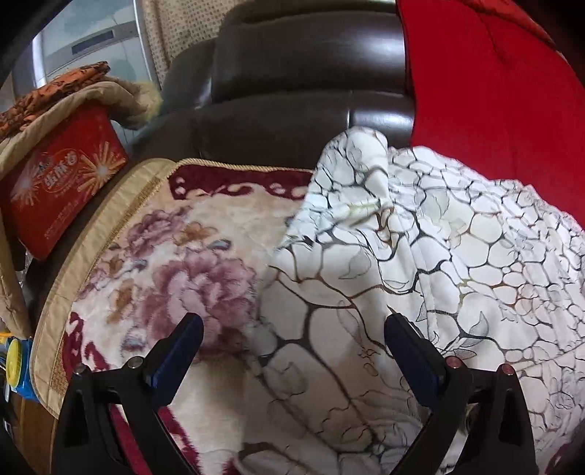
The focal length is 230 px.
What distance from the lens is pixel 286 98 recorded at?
379mm

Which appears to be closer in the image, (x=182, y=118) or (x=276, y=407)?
(x=276, y=407)

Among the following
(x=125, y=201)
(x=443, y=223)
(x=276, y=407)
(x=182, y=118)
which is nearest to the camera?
(x=276, y=407)

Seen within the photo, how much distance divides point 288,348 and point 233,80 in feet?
2.13

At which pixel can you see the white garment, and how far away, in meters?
(421,263), 0.127 meters

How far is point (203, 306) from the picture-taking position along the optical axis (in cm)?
19.3

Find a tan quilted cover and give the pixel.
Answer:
(84,99)

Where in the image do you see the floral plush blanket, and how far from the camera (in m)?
[176, 263], 0.236 m

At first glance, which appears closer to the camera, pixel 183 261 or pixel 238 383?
pixel 238 383

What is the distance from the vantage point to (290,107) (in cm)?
37.9

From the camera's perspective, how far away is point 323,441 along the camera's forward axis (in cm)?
6.7

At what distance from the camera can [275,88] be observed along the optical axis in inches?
17.00

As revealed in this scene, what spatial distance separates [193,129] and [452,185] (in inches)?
21.23

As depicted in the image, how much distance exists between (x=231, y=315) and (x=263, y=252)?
0.08m

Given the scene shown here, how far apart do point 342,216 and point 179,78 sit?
80.8 centimetres

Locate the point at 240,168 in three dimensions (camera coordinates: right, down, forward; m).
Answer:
(-0.097, -0.155, 0.401)

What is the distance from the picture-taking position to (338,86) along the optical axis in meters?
0.37

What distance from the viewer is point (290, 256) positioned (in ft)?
0.46

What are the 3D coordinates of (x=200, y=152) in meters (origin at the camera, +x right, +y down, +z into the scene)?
(-0.212, -0.228, 0.457)

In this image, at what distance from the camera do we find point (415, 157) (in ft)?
0.63
